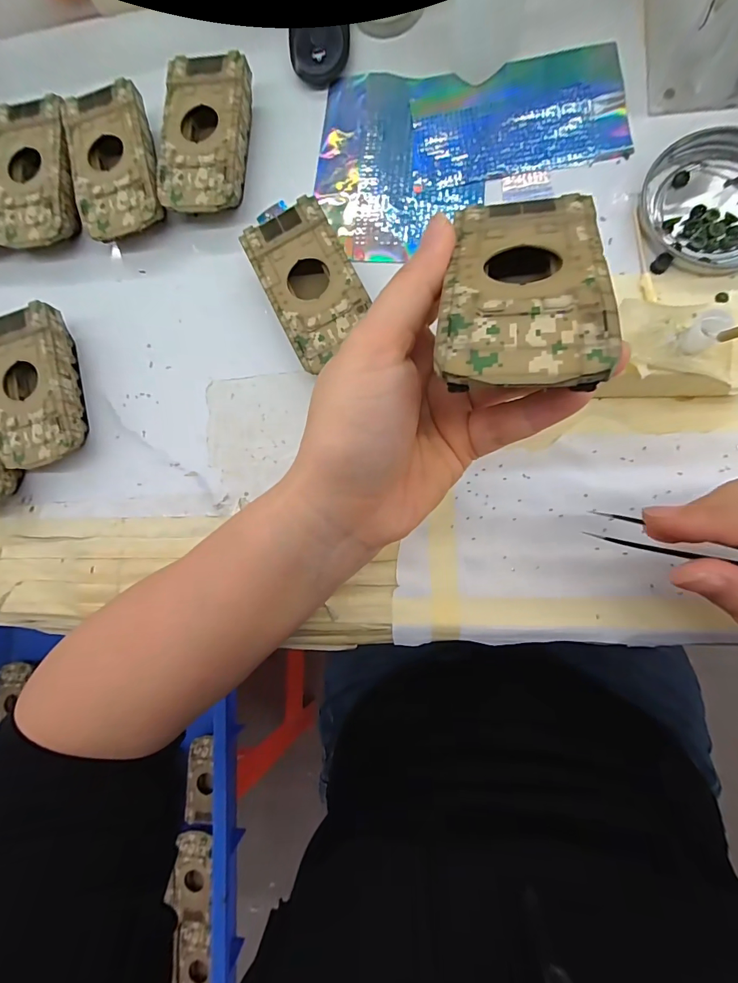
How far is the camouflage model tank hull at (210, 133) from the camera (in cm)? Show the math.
Edge pixels: (214, 55), (196, 215)
Physical span ≈ 10.2 cm
Apparent span = √((214 - 196)² + (215 - 55)²) = 161 px
Focal length ≈ 410 px
Distance = focal length · physical span / apparent span = 410 · 10.2 / 161 = 26.0 cm
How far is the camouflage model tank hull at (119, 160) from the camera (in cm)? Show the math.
Edge pixels: (100, 88), (124, 238)
Physical span ≈ 9.9 cm
Apparent span = √((124 - 100)² + (238 - 88)²) = 152 px
Distance = focal length · physical span / apparent span = 410 · 9.9 / 152 = 26.7 cm
